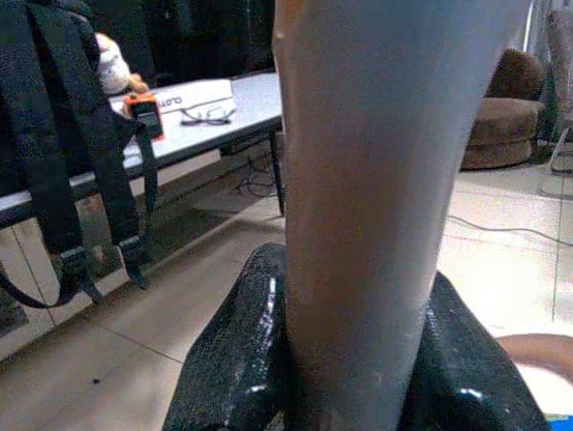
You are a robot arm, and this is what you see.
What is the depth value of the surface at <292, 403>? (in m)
approx. 0.064 m
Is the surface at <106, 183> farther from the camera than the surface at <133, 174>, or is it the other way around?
the surface at <133, 174>
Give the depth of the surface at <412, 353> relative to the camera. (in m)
approx. 0.059 m
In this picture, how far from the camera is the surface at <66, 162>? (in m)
approx. 0.521 m
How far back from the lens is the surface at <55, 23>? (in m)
approx. 0.472 m
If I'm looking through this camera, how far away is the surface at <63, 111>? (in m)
approx. 0.499 m
